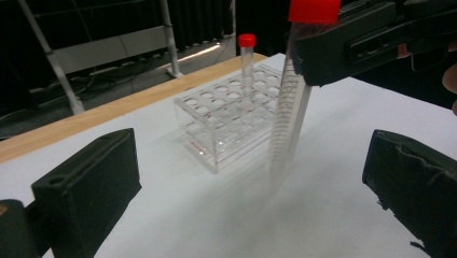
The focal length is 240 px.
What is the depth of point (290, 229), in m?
0.230
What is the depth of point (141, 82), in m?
1.841
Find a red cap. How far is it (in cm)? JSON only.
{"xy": [316, 12], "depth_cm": 10.2}
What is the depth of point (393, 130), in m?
0.341
